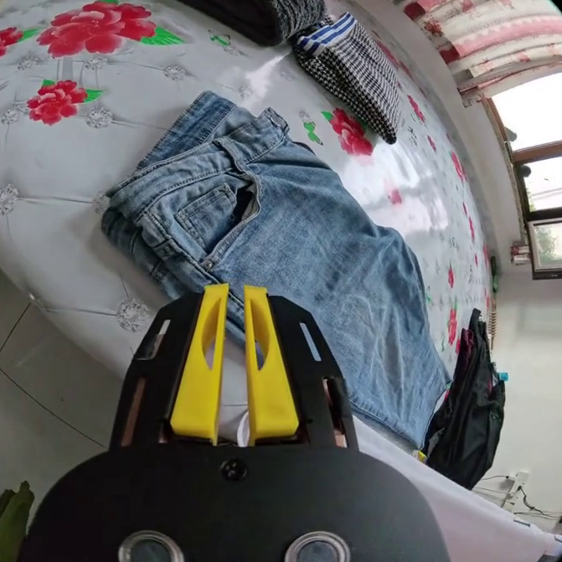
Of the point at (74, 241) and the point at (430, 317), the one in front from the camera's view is the point at (74, 241).
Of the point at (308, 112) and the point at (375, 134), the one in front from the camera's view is the point at (308, 112).
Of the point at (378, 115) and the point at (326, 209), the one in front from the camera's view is the point at (326, 209).
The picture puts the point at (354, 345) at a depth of 398 millimetres.
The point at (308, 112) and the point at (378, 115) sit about 213 millimetres from each other.
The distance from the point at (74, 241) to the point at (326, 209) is 336 millimetres.
